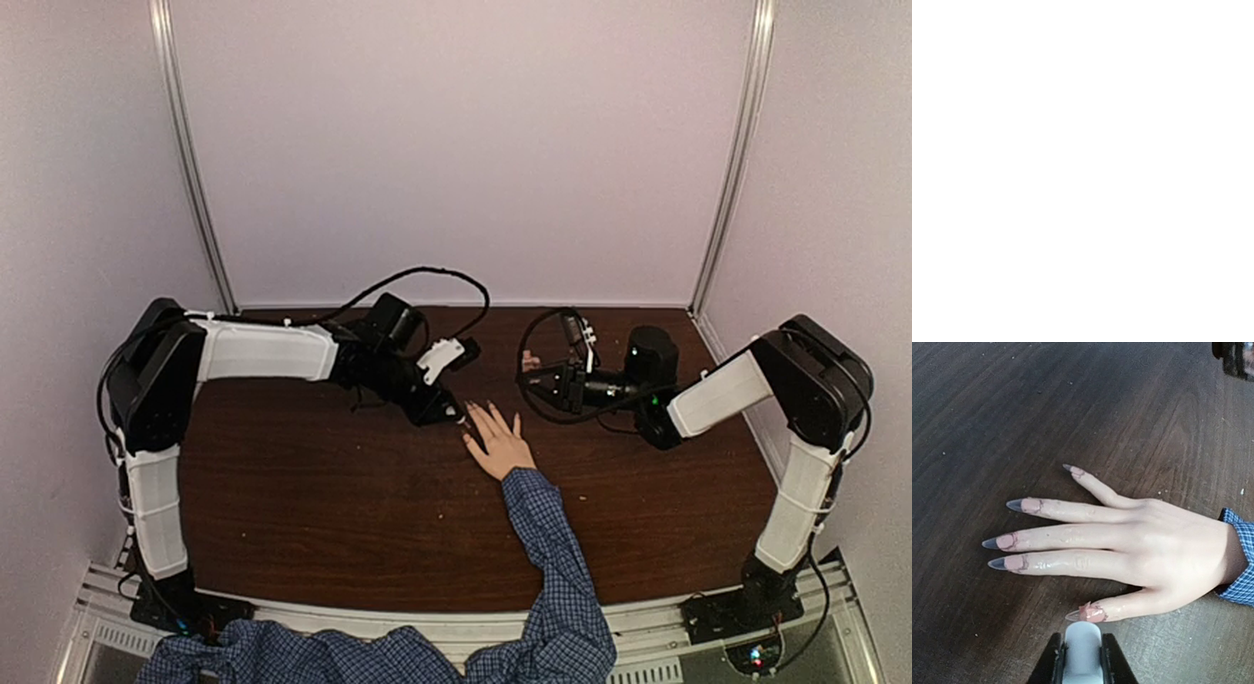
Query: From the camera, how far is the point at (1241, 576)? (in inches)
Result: 5.6 inches.
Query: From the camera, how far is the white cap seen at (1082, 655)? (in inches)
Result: 3.1 inches.
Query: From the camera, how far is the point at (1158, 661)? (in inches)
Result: 6.2 inches.
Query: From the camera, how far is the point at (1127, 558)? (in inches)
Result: 6.1 inches.
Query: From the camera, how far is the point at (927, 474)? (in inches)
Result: 7.0 inches.
